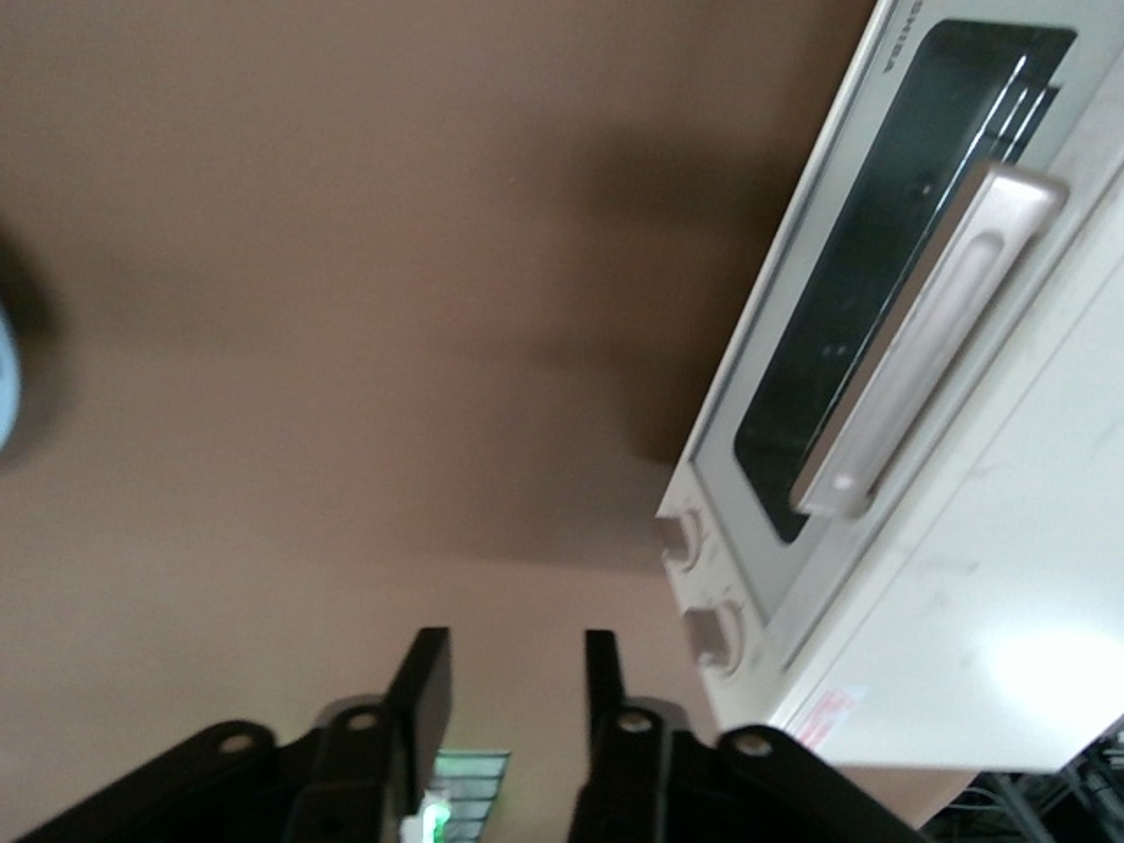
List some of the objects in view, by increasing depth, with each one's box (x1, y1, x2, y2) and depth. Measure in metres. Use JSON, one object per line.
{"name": "white toaster oven", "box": [659, 0, 1124, 769], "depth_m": 0.250}
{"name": "light blue round object", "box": [0, 309, 21, 448], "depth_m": 0.350}

